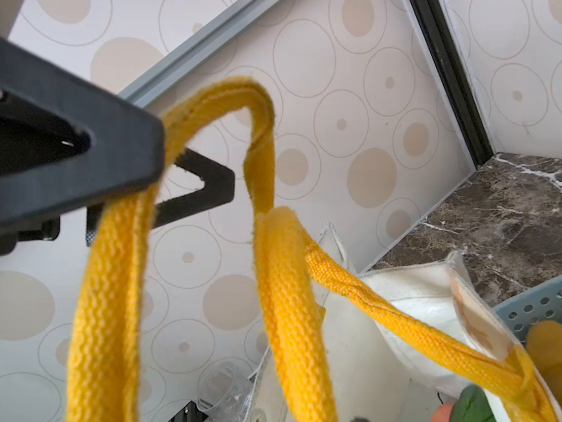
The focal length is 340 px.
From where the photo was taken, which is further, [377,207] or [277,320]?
[377,207]

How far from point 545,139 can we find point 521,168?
0.180ft

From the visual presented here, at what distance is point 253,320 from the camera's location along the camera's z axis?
0.640m

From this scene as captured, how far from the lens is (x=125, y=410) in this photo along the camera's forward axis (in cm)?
8.1

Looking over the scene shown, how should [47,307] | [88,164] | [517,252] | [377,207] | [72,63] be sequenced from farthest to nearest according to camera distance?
[377,207], [47,307], [72,63], [517,252], [88,164]

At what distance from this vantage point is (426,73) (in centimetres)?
61.6

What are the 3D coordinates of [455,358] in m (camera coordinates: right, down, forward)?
(0.076, 0.060, 0.135)

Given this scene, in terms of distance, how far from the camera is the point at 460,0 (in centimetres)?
52.9

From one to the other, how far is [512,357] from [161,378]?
61.8 centimetres

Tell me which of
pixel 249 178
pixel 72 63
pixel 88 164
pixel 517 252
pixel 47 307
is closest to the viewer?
pixel 88 164

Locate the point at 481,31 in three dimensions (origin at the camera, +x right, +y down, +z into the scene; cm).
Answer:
(31.8, -26.4, 52.3)

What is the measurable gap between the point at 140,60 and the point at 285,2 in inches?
8.82

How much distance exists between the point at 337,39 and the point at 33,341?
0.652 meters

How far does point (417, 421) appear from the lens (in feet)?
1.099

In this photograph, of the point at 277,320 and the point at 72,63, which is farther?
the point at 72,63

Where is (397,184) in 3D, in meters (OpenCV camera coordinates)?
(0.231, -0.047, 0.648)

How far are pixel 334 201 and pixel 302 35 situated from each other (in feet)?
0.844

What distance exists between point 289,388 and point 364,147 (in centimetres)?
57.6

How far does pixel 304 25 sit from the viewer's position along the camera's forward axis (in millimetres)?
555

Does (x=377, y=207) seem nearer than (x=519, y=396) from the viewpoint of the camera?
No

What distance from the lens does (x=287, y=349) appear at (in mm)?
86

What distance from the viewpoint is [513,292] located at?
1.233 ft

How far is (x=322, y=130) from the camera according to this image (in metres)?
0.596
